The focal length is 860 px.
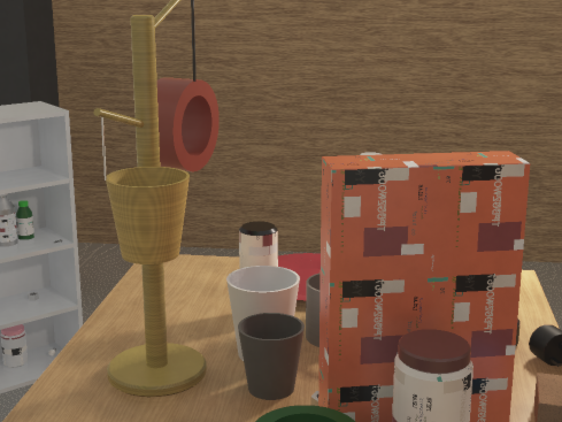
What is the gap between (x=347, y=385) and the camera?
889 mm

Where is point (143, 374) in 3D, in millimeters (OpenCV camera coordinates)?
(-163, 193, 1029)

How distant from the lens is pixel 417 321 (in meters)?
0.879

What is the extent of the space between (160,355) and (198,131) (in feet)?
0.949

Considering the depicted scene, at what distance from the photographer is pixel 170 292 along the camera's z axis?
1307 millimetres

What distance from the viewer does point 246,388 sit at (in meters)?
1.026

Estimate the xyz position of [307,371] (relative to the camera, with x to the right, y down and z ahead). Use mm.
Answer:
(32, 197, 1064)

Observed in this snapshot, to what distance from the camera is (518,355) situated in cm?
110.6

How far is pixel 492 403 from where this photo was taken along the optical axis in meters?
0.918

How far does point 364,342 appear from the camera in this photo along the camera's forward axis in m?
0.878

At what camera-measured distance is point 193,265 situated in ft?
4.659

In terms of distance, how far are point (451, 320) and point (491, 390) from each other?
9.6 centimetres

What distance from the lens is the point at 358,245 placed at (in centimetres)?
84.6

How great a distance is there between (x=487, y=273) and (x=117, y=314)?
1.878 ft

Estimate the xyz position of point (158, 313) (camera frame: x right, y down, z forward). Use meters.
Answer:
(-0.145, 0.121, 1.024)

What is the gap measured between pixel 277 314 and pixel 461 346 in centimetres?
28.0
